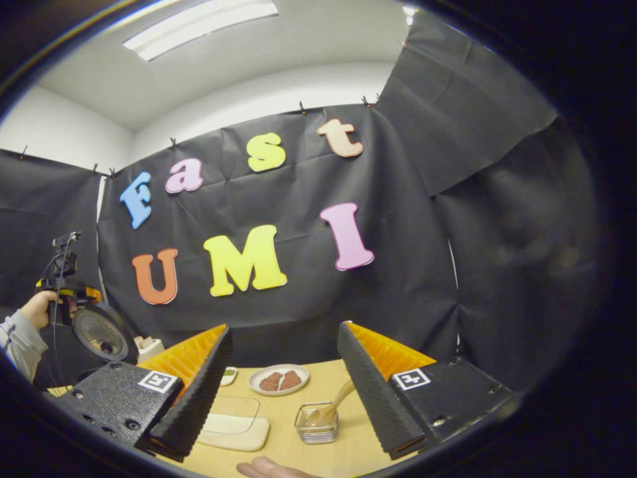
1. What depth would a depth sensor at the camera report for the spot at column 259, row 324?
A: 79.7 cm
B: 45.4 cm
A
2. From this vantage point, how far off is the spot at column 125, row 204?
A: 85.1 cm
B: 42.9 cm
A
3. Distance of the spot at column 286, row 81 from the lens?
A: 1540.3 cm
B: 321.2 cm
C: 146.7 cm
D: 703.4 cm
C
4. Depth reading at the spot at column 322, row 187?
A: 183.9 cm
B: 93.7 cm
B
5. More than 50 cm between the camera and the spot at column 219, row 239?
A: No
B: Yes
B
